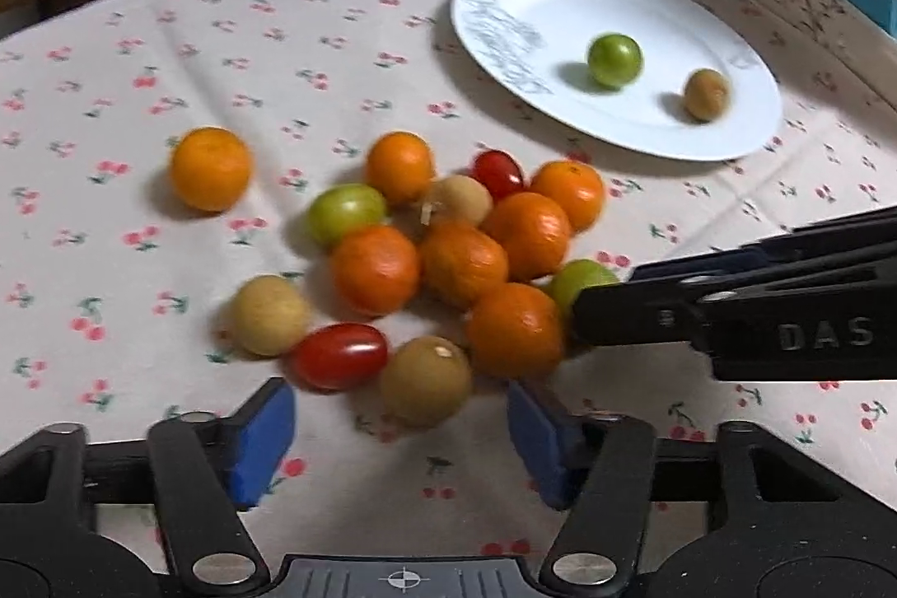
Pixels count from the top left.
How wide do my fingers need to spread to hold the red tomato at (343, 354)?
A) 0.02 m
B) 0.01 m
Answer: A)
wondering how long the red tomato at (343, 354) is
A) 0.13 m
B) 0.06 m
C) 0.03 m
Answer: C)
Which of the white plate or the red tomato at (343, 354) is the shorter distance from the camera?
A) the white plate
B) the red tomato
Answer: B)
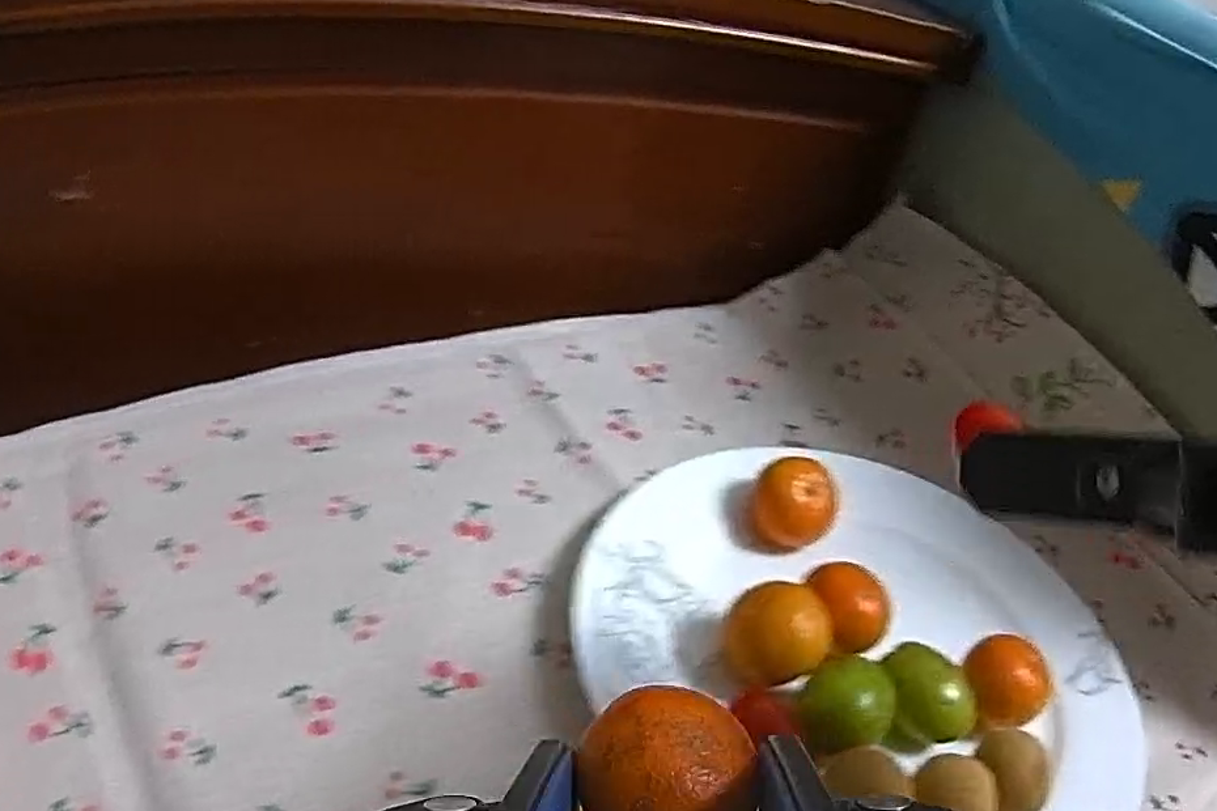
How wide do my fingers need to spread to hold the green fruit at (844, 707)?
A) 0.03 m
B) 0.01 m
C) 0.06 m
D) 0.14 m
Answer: A)
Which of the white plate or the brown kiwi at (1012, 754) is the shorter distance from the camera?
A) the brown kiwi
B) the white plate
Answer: A)
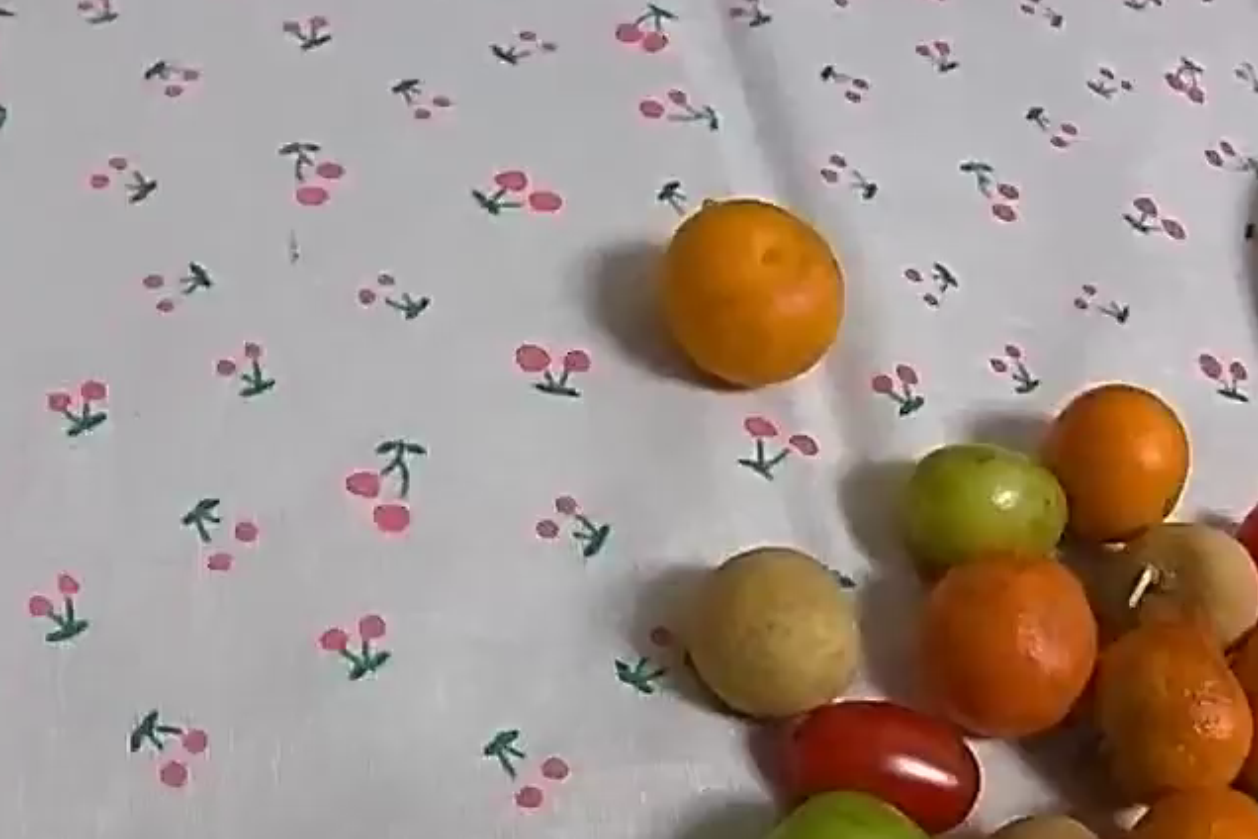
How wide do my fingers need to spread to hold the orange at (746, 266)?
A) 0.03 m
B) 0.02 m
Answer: A)
